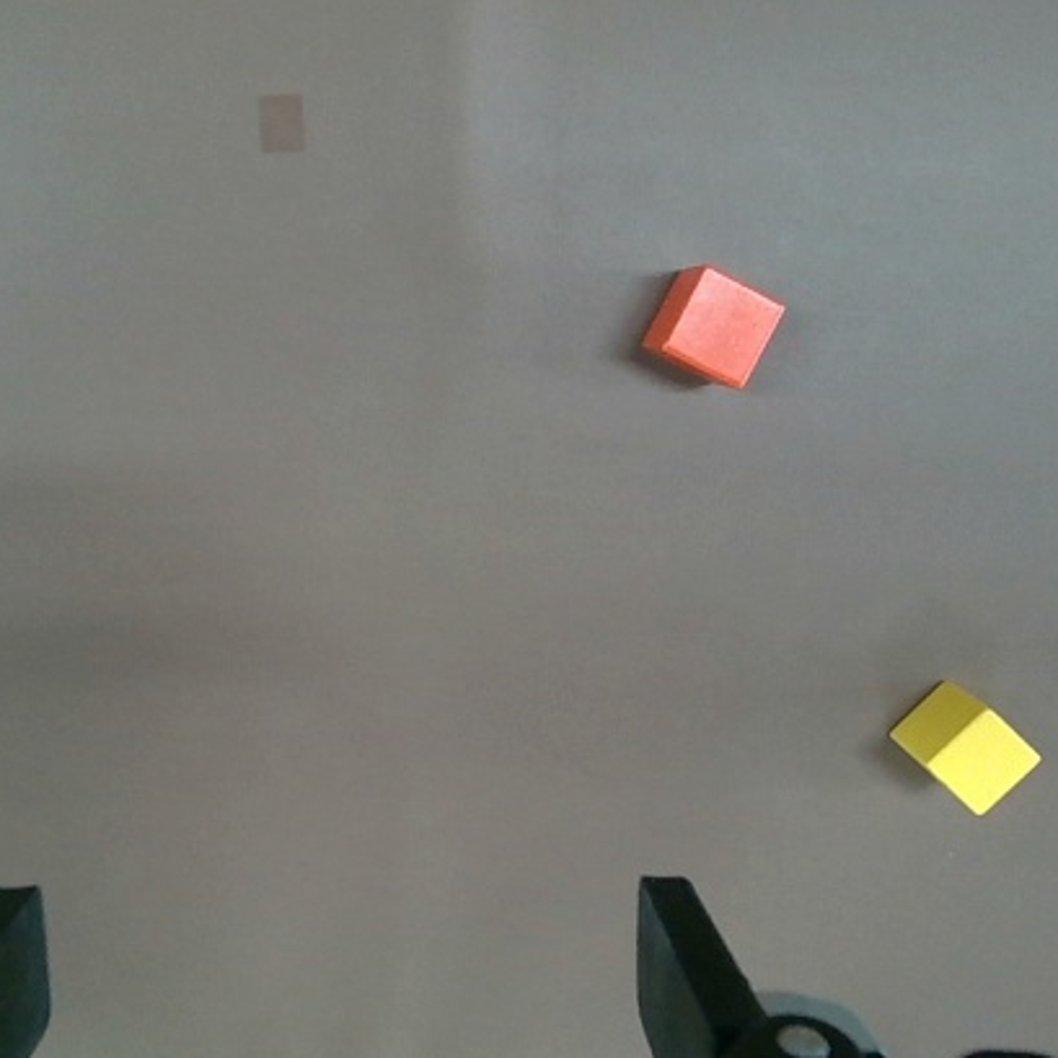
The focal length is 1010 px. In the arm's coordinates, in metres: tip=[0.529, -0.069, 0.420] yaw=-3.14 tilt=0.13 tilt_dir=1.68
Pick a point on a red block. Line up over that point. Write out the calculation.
Red block: at (710, 327)
Going straight down, the gripper lands at: (383, 471)
Offset right in the image ≈ 0.173 m
Offset up in the image ≈ 0.080 m
Image right, in the arm's axes = (cos(yaw), sin(yaw)) = (cos(-3.14), sin(-3.14)) = (-1.000, -0.002)
Image up, in the arm's axes = (-sin(yaw), cos(yaw)) = (0.002, -1.000)
Move = offset right × image right + offset up × image up = 0.173 × (-1.000, -0.002) + 0.080 × (0.002, -1.000) = (-0.173, -0.080) m
Goal = tip + move = (0.529, -0.069) + (-0.173, -0.080) = (0.356, -0.149) m
Length of the move = √((-0.173)² + (-0.080)²) = 0.191 m
Lined up before the move (within 0.02 m)? 0.191 ≥ 0.02, so no
